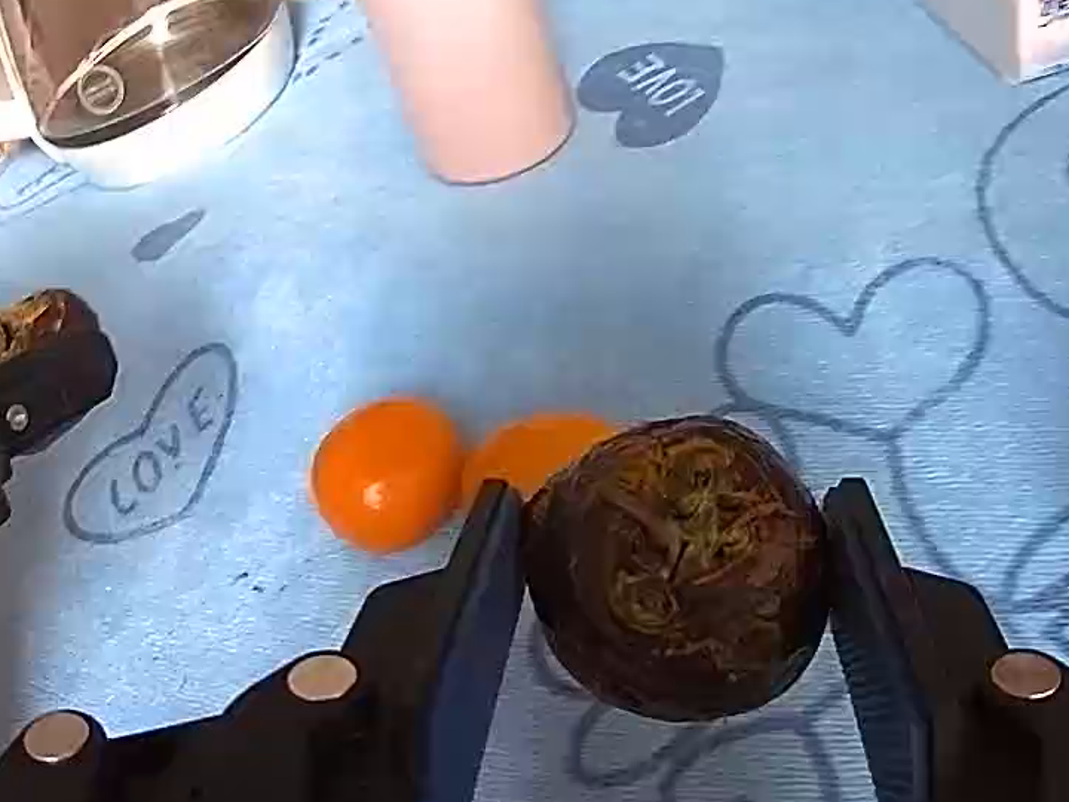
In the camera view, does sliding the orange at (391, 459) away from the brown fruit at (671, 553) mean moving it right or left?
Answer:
left
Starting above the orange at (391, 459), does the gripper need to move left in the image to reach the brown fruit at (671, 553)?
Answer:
no
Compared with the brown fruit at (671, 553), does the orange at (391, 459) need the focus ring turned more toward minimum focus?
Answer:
no
